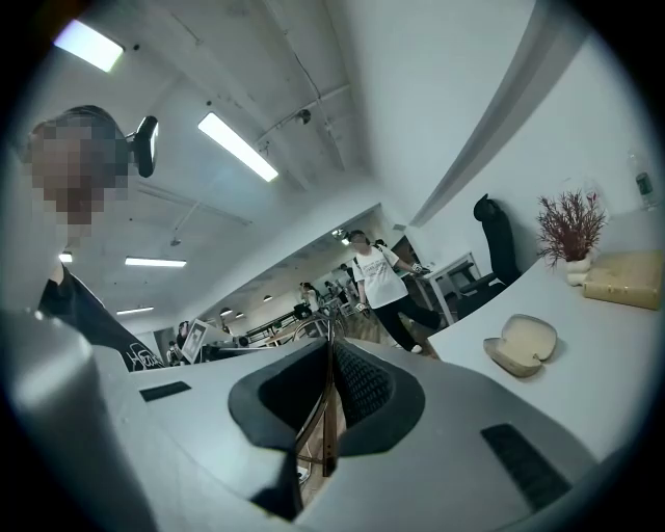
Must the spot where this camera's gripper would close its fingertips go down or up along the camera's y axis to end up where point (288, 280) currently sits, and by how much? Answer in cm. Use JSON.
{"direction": "down", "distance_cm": 46.0}

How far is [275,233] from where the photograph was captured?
325.9 centimetres

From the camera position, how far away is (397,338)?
1624 mm

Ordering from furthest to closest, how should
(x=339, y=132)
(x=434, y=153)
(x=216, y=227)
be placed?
(x=216, y=227), (x=339, y=132), (x=434, y=153)

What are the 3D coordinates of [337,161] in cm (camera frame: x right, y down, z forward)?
(8.2, -198.5, 275.5)

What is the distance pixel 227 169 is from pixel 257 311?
4.359 m

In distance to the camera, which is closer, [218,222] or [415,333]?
[415,333]

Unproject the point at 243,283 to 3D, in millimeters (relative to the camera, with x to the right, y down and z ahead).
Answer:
(-2137, 473, 3461)

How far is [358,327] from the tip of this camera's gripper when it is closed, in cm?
370.6

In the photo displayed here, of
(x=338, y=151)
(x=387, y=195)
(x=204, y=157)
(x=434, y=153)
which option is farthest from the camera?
(x=387, y=195)

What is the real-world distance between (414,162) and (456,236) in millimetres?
967

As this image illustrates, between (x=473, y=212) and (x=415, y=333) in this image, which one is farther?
(x=415, y=333)

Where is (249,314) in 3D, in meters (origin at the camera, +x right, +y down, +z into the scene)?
(-2.873, 1.764, 4.943)

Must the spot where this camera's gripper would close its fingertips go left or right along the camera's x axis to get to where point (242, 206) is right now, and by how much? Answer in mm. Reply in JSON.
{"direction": "left", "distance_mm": 1822}

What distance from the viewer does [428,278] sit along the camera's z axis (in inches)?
59.67

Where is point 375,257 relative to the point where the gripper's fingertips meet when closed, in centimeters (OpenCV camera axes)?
(48.2, -12.3, 161.2)

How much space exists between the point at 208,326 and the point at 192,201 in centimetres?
306.3

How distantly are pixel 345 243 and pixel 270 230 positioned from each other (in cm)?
210.9

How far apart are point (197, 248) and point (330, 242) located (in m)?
3.593

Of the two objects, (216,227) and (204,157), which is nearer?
(204,157)

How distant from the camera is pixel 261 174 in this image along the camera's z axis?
179.6cm

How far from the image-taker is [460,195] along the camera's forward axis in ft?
3.765

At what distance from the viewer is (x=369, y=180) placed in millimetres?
2783

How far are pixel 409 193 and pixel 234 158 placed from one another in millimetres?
2494

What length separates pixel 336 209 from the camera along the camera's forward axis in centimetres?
293.7

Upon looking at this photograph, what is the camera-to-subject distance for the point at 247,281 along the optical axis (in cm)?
342.6

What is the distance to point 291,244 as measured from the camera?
3.156 metres
